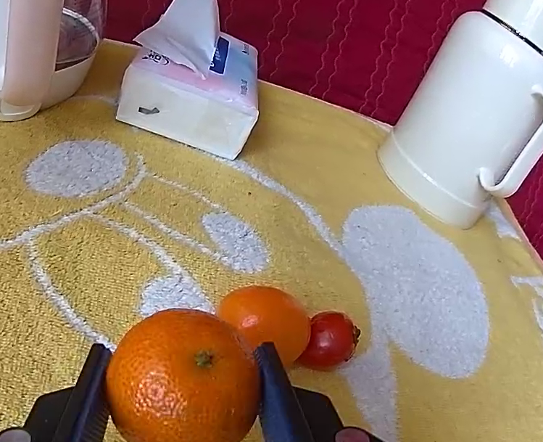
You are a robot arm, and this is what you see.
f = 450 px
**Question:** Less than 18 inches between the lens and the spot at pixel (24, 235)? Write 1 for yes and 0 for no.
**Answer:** 1

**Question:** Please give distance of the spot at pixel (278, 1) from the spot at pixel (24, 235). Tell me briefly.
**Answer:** distance from the spot at pixel (278, 1) to the spot at pixel (24, 235) is roughly 24.7 inches

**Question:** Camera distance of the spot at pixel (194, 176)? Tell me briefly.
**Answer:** The camera is separated from the spot at pixel (194, 176) by 11.0 inches.

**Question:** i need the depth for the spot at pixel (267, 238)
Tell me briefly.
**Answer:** Seen from the camera, the spot at pixel (267, 238) lies at a depth of 10.1 inches.

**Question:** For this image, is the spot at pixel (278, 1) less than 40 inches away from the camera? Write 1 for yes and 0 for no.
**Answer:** 1

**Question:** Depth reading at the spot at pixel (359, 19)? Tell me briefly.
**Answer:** The estimated depth of the spot at pixel (359, 19) from the camera is 28.3 inches.

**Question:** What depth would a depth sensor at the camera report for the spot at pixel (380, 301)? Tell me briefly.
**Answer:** Relative to the camera, the spot at pixel (380, 301) sits at a depth of 10.4 inches.

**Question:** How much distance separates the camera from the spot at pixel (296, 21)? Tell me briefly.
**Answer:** Along the camera's viewing axis, the spot at pixel (296, 21) is 27.4 inches out.

